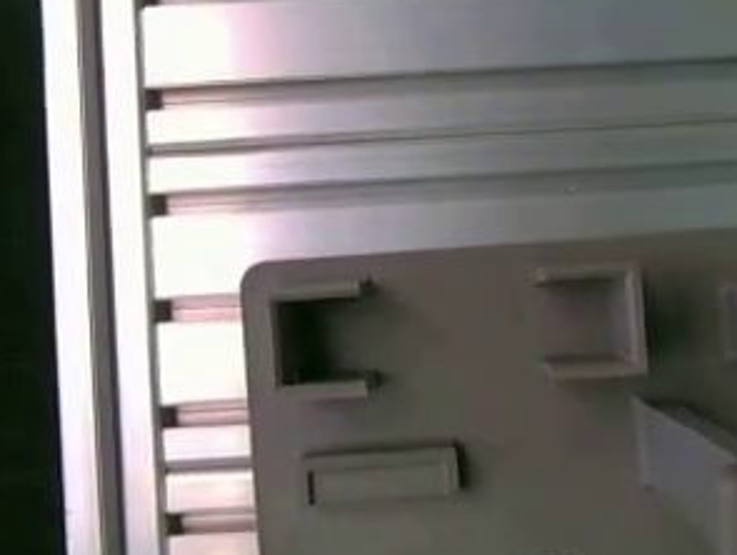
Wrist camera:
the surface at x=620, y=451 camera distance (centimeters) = 36.1
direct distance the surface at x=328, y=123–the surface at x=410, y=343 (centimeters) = 8.8
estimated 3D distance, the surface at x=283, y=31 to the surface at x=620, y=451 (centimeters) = 20.2
